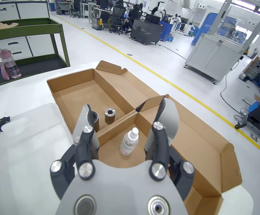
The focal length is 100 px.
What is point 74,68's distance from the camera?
0.59 m

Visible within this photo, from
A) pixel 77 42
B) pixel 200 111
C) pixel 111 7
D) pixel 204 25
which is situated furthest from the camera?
pixel 204 25

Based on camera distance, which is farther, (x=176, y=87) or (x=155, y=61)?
(x=155, y=61)

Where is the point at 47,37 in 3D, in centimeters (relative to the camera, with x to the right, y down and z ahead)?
(-128.7, -110.2, 151.7)

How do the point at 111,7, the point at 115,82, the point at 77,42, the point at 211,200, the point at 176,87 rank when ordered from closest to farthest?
the point at 211,200 < the point at 115,82 < the point at 176,87 < the point at 77,42 < the point at 111,7

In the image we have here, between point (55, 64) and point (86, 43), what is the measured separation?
1.99m

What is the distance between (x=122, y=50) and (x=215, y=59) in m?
2.28

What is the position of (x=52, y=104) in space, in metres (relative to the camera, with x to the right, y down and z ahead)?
(-0.219, 0.002, 0.285)

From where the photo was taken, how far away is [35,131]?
0.30m

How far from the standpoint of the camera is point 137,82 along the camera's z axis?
601mm

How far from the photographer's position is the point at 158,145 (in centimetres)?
7.4

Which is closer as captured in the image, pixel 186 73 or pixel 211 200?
pixel 211 200

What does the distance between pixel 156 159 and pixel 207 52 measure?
10.128ft

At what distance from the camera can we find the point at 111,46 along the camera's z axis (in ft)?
8.48

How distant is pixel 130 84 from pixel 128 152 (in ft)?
1.33

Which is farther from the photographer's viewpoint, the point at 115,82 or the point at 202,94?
the point at 202,94

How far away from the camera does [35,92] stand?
0.42 metres

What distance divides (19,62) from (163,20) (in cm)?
426.0

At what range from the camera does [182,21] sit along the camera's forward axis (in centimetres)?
485.9

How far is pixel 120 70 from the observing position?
0.62 metres

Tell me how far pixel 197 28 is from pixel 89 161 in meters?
7.46

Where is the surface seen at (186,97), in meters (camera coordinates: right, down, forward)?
(1.045, -0.109, 1.626)

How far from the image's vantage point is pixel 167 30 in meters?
3.70
